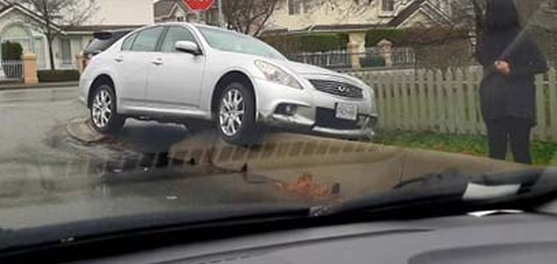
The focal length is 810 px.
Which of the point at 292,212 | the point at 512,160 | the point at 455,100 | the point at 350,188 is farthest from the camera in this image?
the point at 455,100

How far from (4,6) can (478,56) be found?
407cm

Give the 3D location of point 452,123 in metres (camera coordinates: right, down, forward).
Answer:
(1.87, -0.09, 8.80)

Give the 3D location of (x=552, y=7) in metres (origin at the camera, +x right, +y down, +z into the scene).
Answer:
(2.50, -1.14, 7.48)

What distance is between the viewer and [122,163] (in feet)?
23.4

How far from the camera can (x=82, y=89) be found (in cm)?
916

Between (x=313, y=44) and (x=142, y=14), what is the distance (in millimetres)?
1742

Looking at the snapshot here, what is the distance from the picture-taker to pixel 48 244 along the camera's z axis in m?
2.20

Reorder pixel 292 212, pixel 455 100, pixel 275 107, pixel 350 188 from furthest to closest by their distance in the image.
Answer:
pixel 455 100 > pixel 275 107 > pixel 350 188 > pixel 292 212

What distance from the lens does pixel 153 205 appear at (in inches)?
189

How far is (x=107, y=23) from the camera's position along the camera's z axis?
7673mm

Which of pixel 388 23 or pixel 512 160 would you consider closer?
pixel 512 160

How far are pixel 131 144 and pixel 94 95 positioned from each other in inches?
47.8

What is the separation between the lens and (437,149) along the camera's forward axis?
282 inches

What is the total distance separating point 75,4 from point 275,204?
3859 mm

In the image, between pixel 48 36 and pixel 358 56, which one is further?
pixel 358 56

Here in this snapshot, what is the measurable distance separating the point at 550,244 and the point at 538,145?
4.05 m

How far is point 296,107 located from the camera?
24.9 feet

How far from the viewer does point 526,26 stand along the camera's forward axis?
6.85 metres

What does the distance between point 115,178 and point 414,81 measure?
4.37 m

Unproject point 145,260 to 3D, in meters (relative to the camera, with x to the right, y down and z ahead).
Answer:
(-0.38, 0.36, 2.30)

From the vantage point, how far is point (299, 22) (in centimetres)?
793

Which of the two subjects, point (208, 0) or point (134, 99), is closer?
point (208, 0)
